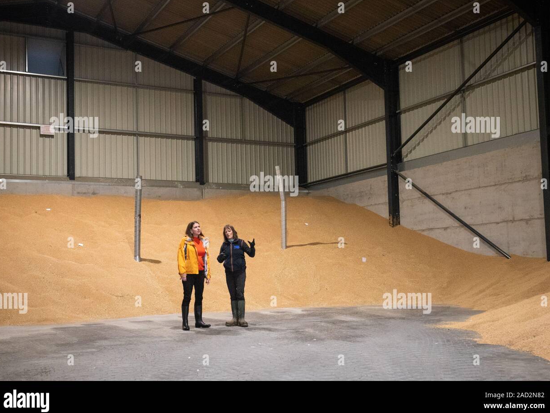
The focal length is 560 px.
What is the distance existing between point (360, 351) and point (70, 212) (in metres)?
17.4

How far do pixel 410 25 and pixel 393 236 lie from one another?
8.16 metres

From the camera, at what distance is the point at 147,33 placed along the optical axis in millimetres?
25412

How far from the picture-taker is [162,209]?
2460 cm

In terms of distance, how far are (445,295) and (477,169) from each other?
495 centimetres

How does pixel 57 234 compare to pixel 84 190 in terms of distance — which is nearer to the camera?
pixel 57 234

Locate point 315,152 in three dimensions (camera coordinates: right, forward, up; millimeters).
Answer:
(2110, 29279, 2805)

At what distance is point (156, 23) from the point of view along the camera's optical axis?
2421 centimetres

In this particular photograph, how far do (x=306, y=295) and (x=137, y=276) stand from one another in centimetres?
527

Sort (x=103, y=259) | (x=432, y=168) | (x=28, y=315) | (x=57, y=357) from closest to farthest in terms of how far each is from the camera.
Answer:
(x=57, y=357), (x=28, y=315), (x=103, y=259), (x=432, y=168)

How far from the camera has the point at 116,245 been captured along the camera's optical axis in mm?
18604

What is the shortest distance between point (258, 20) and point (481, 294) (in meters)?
13.4

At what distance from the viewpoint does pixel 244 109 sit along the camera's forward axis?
29.2 m

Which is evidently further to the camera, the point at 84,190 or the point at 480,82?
the point at 84,190

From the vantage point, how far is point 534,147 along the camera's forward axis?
17.6m

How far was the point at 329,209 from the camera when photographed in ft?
84.9

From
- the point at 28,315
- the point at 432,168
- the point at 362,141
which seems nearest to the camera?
the point at 28,315

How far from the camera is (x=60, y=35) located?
2520cm

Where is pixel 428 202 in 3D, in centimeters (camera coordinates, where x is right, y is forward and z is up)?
(603, 2203, 16)

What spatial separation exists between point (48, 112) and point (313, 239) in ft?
42.2

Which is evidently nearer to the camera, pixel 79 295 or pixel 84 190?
pixel 79 295

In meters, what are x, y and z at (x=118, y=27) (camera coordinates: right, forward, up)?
(-7.16, 25.57, 8.18)

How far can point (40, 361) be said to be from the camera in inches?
290
